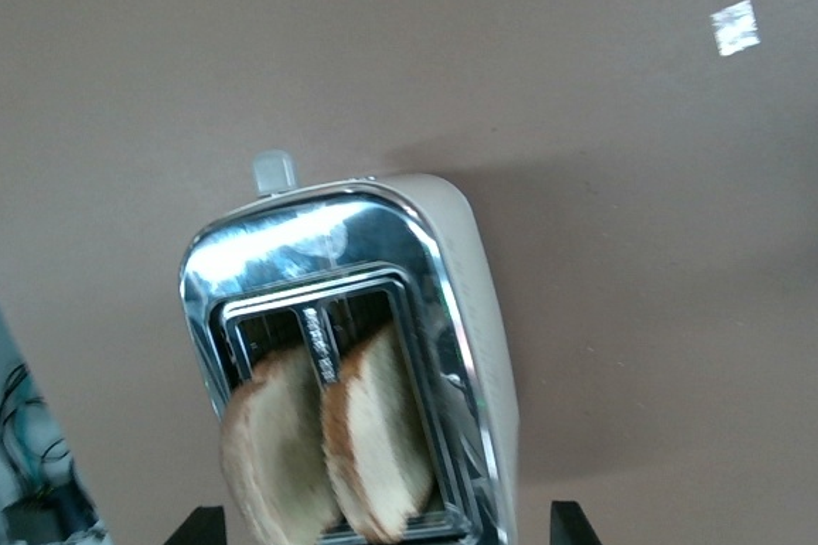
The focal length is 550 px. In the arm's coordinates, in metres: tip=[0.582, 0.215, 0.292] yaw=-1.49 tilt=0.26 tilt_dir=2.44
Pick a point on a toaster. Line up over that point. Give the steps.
Toaster: pixel (464, 319)
Spot straight below the gripper: (448, 368)
Error right in the picture ≈ 0.007 m
Error up in the picture ≈ 0.025 m
Picture right, in the arm's axes = (cos(yaw), sin(yaw)) = (cos(-1.49), sin(-1.49)) = (0.081, -0.997)
Picture up, in the arm's axes = (-sin(yaw), cos(yaw)) = (0.997, 0.081)
Move = error right * picture right + error up * picture up = 0.007 * (0.081, -0.997) + 0.025 * (0.997, 0.081) = (0.025, -0.005) m
New position = tip + move = (0.582, 0.215) + (0.025, -0.005) = (0.607, 0.210) m
Length of the move = sqrt(0.025^2 + (-0.005)^2) = 0.025 m
Lined up before the move (within 0.02 m)? 0.025 >= 0.02, so no
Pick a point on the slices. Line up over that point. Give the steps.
Slices: pixel (331, 452)
Spot straight below the gripper: (448, 368)
Error right in the picture ≈ -0.049 m
Error up in the picture ≈ -0.028 m
Picture right, in the arm's axes = (cos(yaw), sin(yaw)) = (cos(-1.49), sin(-1.49)) = (0.081, -0.997)
Picture up, in the arm's axes = (-sin(yaw), cos(yaw)) = (0.997, 0.081)
Move = error right * picture right + error up * picture up = -0.049 * (0.081, -0.997) + (-0.028) * (0.997, 0.081) = (-0.032, 0.047) m
New position = tip + move = (0.582, 0.215) + (-0.032, 0.047) = (0.550, 0.262) m
Length of the move = sqrt((-0.032)^2 + 0.047^2) = 0.057 m
Lined up before the move (within 0.02 m)? 0.057 >= 0.02, so no
